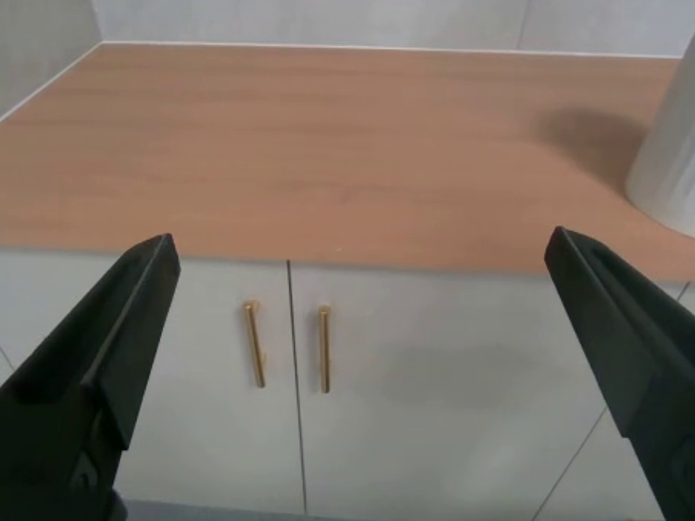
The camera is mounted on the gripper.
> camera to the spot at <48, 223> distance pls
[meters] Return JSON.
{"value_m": 0.515}
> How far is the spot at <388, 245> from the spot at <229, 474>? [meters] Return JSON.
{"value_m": 0.614}
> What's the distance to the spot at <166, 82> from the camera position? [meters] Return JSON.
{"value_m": 0.836}
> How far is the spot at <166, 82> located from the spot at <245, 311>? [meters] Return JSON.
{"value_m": 0.505}
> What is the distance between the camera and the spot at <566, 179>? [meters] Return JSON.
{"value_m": 0.612}
